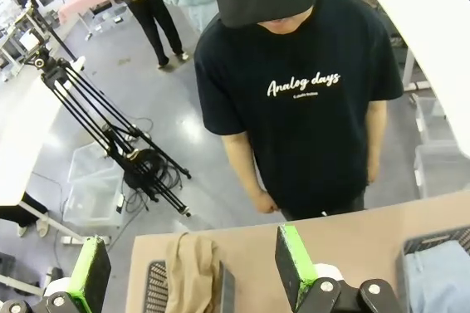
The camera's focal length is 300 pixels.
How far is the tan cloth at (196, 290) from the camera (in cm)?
73.8
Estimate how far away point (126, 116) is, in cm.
282.6
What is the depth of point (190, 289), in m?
0.669
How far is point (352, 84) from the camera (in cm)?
55.3
